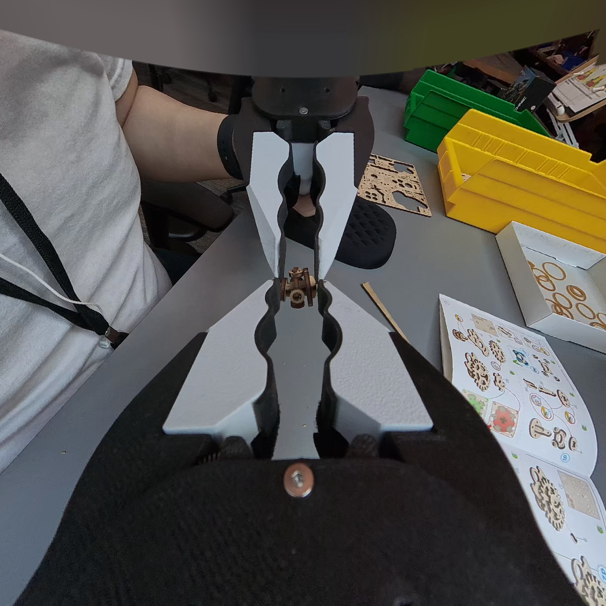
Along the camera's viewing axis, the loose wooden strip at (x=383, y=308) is 280 millimetres out.
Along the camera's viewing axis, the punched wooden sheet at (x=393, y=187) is 441 millimetres out.
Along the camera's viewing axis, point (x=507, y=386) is 240 millimetres out.
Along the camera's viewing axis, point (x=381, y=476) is 51 millimetres out.
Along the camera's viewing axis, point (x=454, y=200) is 401 millimetres out.
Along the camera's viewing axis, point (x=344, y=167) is 162 millimetres out.
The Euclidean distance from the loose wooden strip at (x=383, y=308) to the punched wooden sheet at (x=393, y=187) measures 272 millimetres.
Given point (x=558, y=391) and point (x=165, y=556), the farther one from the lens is point (x=558, y=391).
